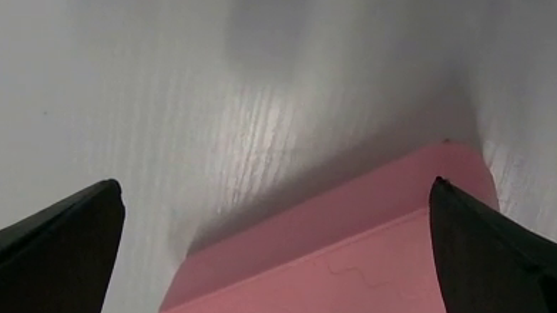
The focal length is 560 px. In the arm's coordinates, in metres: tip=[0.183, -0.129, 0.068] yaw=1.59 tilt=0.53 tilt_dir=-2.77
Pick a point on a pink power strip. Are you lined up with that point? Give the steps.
Pink power strip: pixel (318, 303)
Spot straight below the gripper: (313, 117)
Gap right in the image ≈ 0.009 m
Gap up in the image ≈ -0.051 m
Image right, in the arm's axes = (cos(yaw), sin(yaw)) = (cos(1.59), sin(1.59)) = (-0.019, 1.000)
Image up, in the arm's axes = (-sin(yaw), cos(yaw)) = (-1.000, -0.019)
Move = gap right * image right + gap up * image up = 0.009 * (-0.019, 1.000) + (-0.051) * (-1.000, -0.019) = (0.051, 0.010) m
New position = tip + move = (0.183, -0.129) + (0.051, 0.010) = (0.234, -0.119) m
Length of the move = sqrt(0.051^2 + 0.010^2) = 0.052 m
Lined up (within 0.02 m)? 0.052 >= 0.02, so no
